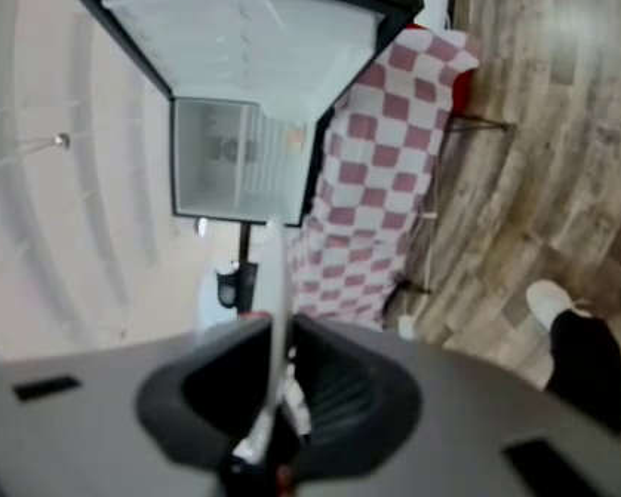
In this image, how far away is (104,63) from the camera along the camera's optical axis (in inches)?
62.20

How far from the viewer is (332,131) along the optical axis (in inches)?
21.46

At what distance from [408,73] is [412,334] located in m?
1.261

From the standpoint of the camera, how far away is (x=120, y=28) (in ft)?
0.536

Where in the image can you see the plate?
(279, 310)

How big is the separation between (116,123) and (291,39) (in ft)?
12.378

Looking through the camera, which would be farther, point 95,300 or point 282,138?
point 95,300

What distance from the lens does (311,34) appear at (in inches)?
8.62

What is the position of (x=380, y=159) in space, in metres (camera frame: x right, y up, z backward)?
(0.193, 0.234, -0.565)

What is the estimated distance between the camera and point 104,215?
8.199 ft

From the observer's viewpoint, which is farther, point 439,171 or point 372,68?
point 439,171

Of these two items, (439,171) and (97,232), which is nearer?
(439,171)

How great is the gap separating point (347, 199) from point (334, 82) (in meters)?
0.328

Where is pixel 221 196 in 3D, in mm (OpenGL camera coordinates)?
(-329, 188, -768)

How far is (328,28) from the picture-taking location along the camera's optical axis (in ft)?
0.670

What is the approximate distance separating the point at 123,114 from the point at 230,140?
3.389m

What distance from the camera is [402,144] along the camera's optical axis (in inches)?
21.76

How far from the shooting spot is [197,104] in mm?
594
